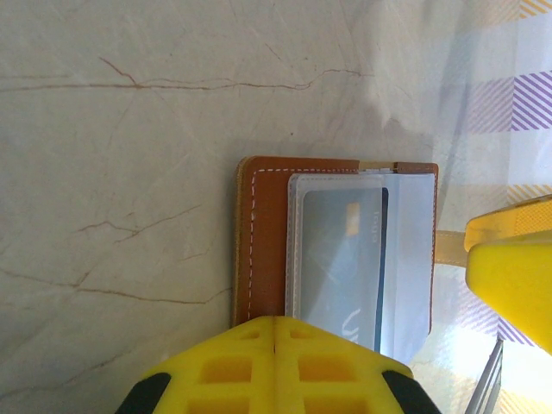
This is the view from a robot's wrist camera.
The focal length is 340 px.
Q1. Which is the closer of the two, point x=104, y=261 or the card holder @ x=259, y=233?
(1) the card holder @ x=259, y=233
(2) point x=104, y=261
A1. (2)

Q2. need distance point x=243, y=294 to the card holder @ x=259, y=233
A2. 1.6 cm

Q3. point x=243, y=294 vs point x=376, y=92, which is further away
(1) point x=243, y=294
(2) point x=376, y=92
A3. (2)

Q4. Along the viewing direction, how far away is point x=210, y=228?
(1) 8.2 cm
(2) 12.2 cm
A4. (1)

